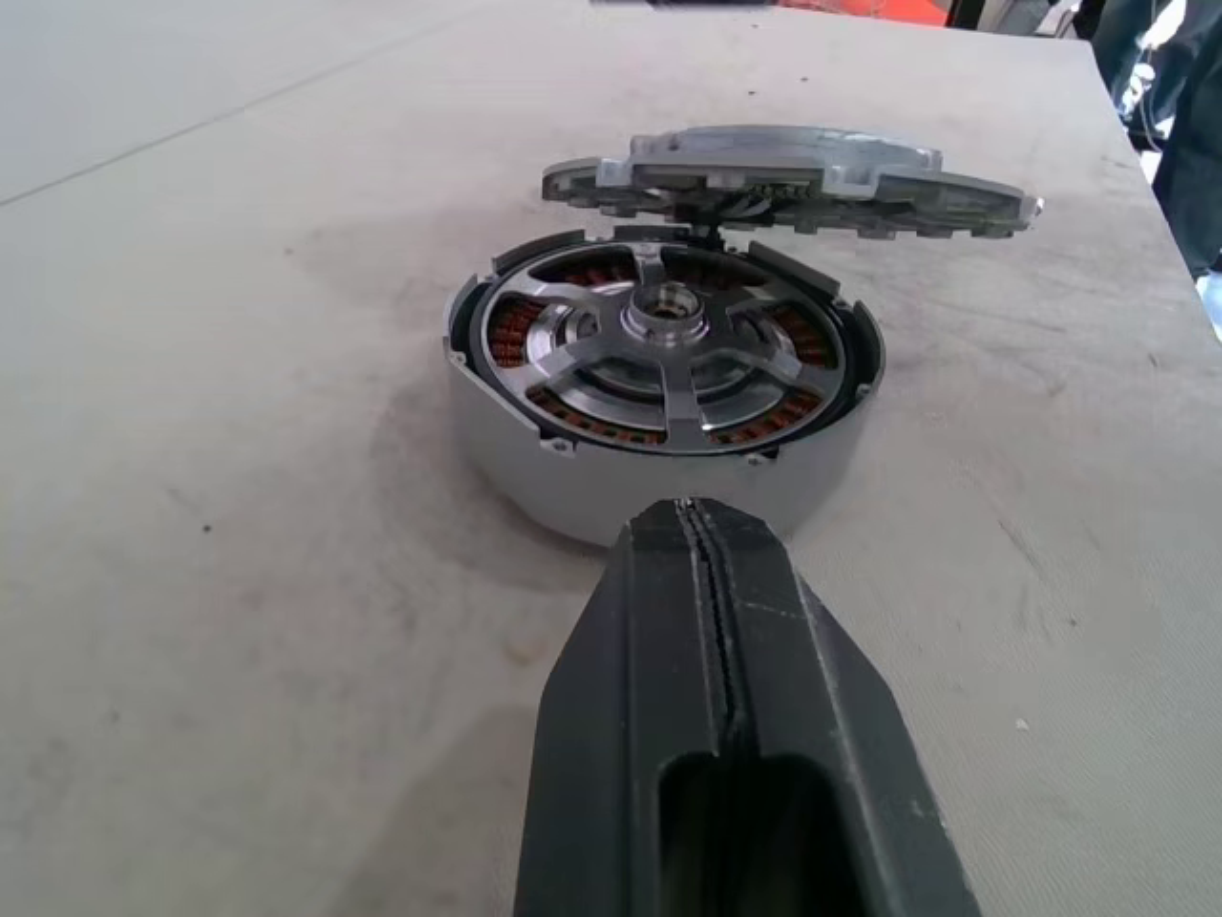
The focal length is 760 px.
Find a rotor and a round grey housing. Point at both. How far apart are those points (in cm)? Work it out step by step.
Rotor: at (659, 344), depth ~ 16.3 cm
Round grey housing: at (659, 430), depth ~ 14.6 cm
Offset across the image ~ 1.9 cm
Depth offset = 16.3 - 14.6 = 1.7 cm
Distance = sqrt(offset across the image**2 + depth offset**2) = sqrt(1.9**2 + 1.7**2) = 2.5 cm
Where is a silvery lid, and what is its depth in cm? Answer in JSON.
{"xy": [793, 176], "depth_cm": 14.1}
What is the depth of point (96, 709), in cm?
12.4
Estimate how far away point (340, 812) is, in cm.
11.3
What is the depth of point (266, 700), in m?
0.13
